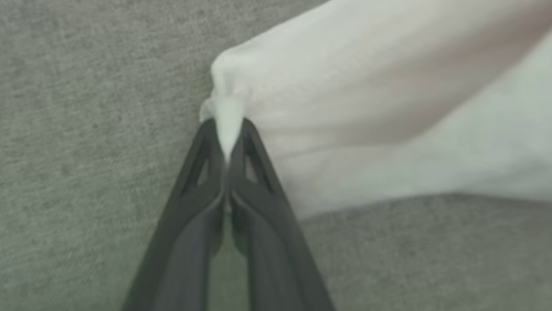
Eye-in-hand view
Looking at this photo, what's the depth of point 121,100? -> 9.3 centimetres
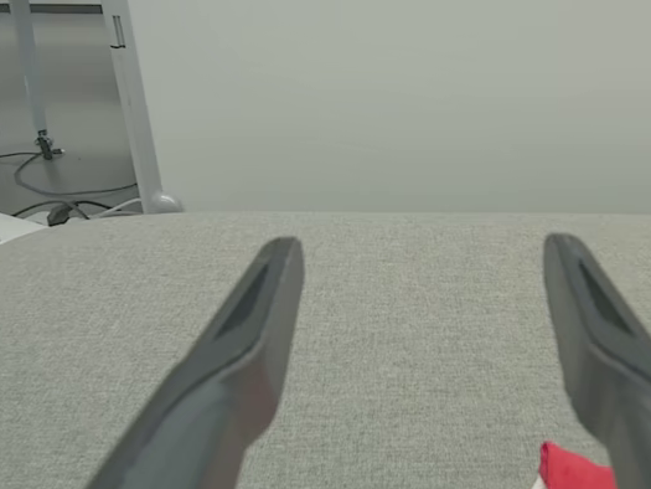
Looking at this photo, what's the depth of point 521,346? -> 29.6 centimetres
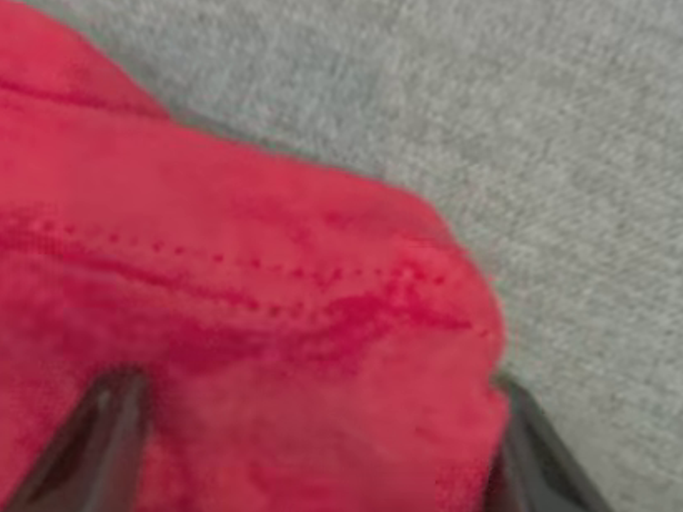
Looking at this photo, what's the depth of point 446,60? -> 12.2 centimetres
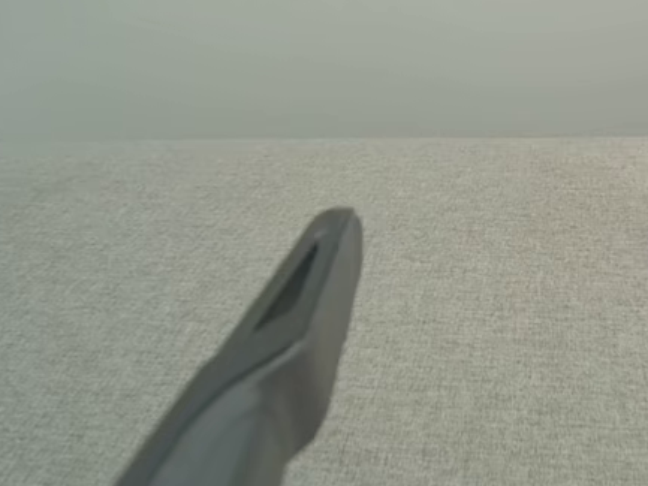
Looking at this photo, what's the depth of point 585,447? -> 22.3 centimetres
